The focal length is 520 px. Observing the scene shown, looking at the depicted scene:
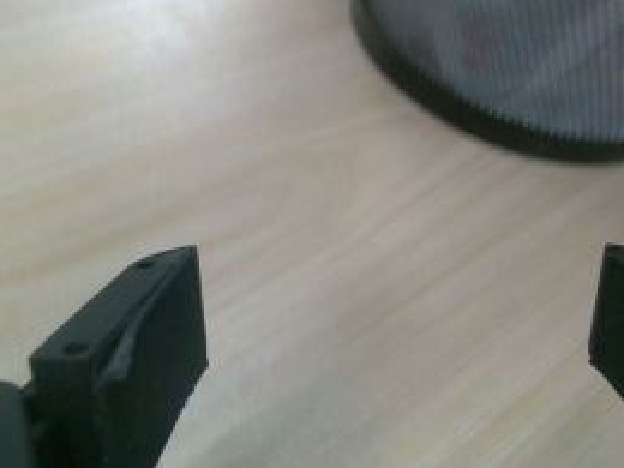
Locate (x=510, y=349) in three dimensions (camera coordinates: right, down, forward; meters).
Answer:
(0.066, 0.039, 0.169)

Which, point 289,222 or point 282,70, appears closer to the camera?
point 289,222

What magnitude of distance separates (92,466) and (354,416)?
9.7 cm

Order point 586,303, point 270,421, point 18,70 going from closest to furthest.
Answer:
point 270,421 < point 586,303 < point 18,70

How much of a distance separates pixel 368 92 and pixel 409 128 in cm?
2.6

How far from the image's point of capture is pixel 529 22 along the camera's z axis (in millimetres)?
174

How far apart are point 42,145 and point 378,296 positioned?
132 mm

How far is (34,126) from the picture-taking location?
199 mm

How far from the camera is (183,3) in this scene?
9.85 inches

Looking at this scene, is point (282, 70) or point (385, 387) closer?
point (385, 387)

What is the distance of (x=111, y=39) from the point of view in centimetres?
23.1

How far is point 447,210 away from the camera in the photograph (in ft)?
0.65

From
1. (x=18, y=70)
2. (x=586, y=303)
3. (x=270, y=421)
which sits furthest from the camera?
(x=18, y=70)

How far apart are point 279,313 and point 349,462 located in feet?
0.16

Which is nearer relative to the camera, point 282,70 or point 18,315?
point 18,315

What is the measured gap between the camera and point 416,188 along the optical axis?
203 mm

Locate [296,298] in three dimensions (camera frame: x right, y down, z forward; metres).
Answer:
(-0.005, 0.021, 0.171)

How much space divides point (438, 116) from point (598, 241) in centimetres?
8.4

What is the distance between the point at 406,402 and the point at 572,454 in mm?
53

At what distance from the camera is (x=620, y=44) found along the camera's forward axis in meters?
0.17

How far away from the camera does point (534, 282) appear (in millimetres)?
185

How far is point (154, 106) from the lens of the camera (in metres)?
0.21

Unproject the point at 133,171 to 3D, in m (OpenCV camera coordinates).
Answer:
(-0.064, -0.022, 0.192)
